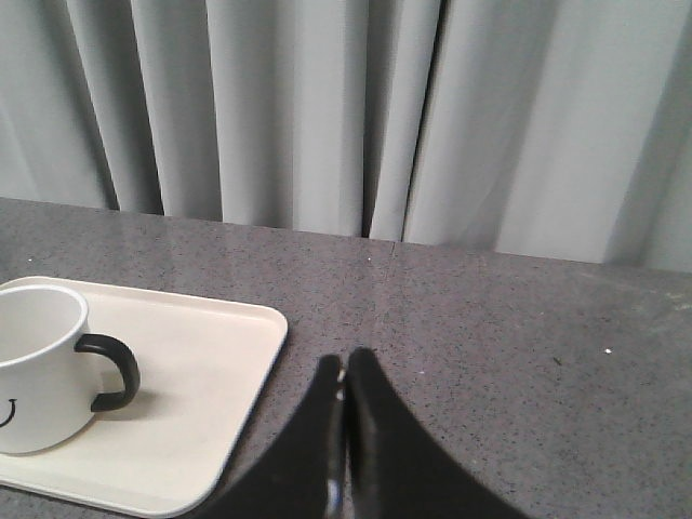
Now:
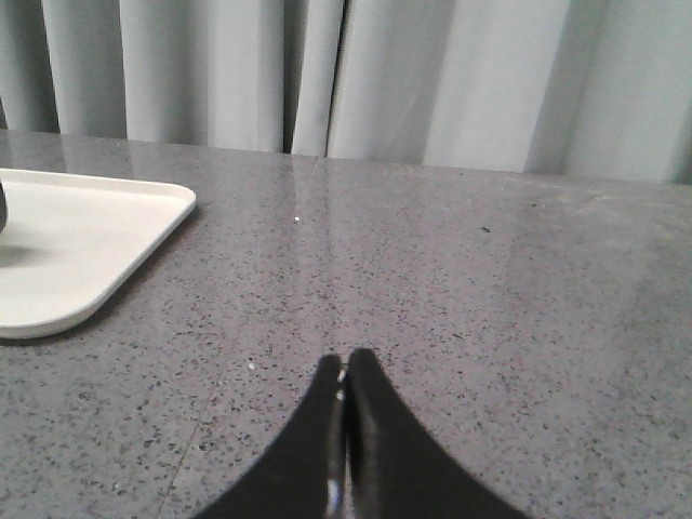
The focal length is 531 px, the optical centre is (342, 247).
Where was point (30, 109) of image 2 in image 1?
[138, 189]
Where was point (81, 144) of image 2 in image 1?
[184, 230]
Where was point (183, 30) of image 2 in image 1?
[272, 124]
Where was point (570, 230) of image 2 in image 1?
[643, 362]
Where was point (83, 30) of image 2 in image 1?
[184, 125]
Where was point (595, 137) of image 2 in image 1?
[679, 227]
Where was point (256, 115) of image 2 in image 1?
[338, 203]
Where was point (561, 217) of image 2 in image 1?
[635, 341]
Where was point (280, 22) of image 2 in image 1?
[363, 123]
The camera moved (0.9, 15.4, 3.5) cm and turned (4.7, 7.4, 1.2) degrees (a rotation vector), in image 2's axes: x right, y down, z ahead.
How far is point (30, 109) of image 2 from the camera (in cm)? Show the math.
Match in image 1: (138, 189)
Lens distortion: small
Without the rotation = (138, 189) rotated by (-4.7, -7.4, -1.2) degrees = (55, 236)
Disparity in y = 236 - 109 = 127 px
Pixels from centre = 236 - 247 = -11 px
Depth = (focal length * move down - pixels from centre * move ahead) / disparity = (531 * 15.4 - (-11) * 3.5) / 127 = (8177.4 - (-38.5)) / 127 = 8215.9 / 127 = 64.7 cm
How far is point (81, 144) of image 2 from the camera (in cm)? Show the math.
Match in image 1: (184, 230)
Lens distortion: small
Without the rotation = (184, 230) rotated by (-4.7, -7.4, -1.2) degrees = (106, 278)
Disparity in y = 278 - 144 = 134 px
Pixels from centre = 278 - 247 = 31 px
Depth = (focal length * move down - pixels from centre * move ahead) / disparity = (531 * 15.4 - 31 * 3.5) / 134 = (8177.4 - 108.5) / 134 = 8068.9 / 134 = 60.2 cm
